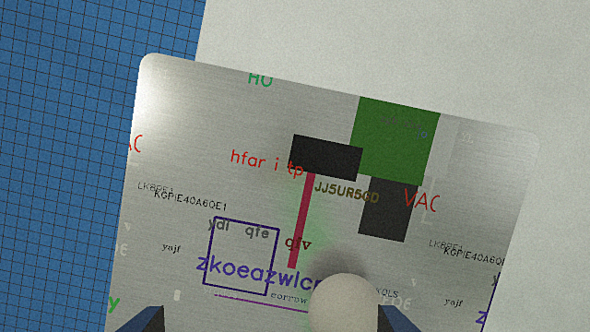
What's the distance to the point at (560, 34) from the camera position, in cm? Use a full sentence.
From the viewpoint of this photo, the point at (560, 34) is 27.8 centimeters away.
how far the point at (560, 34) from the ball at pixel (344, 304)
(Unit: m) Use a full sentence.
The distance separating the point at (560, 34) and the ball at pixel (344, 304) is roughly 0.299 meters.
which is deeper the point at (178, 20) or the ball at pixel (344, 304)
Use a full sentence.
Of the two, the point at (178, 20) and the ball at pixel (344, 304), the farther is the point at (178, 20).
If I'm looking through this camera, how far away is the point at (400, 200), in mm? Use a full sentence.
In camera coordinates, the point at (400, 200) has a depth of 297 millimeters.
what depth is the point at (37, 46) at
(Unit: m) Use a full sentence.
From the viewpoint of this photo, the point at (37, 46) is 1.122 meters away.
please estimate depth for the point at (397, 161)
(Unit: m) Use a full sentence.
Relative to the camera, the point at (397, 161) sits at a depth of 0.292 meters.
